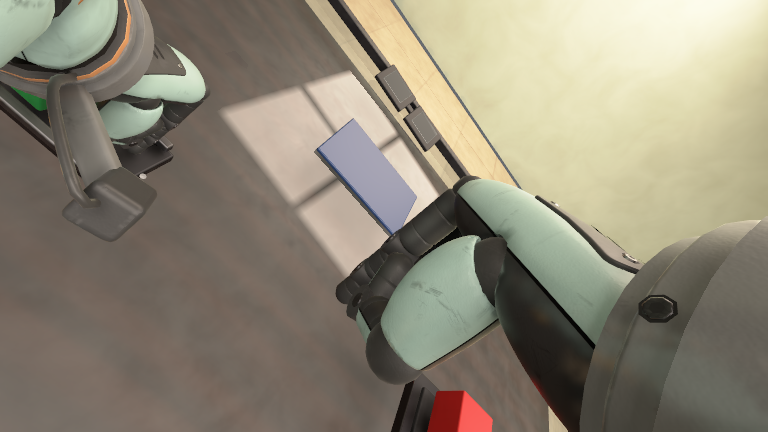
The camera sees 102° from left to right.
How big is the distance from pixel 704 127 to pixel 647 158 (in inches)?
18.71

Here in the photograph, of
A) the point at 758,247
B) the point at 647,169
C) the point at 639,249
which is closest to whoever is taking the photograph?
the point at 758,247

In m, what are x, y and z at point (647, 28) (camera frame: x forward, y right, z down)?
(2.675, 2.253, -1.603)

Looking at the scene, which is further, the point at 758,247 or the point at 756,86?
the point at 756,86

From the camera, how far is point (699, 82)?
2.76 meters

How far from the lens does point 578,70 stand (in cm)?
301.6

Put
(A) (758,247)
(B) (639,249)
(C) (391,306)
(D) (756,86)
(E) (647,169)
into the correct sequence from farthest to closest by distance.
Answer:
(B) (639,249) > (E) (647,169) > (D) (756,86) > (C) (391,306) > (A) (758,247)

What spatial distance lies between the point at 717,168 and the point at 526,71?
2098 mm

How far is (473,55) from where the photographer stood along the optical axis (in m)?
3.25

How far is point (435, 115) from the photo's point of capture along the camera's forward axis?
286.9 cm

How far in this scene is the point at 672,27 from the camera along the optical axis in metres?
2.62

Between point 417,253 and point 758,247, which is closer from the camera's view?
point 758,247

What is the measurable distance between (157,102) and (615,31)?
371.2 cm

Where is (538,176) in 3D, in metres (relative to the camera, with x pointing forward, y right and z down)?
(3.765, 1.860, -0.475)

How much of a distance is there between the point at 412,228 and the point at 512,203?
49 mm

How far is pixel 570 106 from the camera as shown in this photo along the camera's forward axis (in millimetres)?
3217

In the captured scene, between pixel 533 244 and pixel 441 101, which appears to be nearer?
pixel 533 244

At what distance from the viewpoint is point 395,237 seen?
0.13m

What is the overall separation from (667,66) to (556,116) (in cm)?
91.5

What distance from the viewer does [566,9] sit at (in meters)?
2.79

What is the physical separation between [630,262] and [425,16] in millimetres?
3771

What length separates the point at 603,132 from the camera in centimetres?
325.0

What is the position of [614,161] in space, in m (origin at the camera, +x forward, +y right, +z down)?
(3.374, 2.487, -0.588)
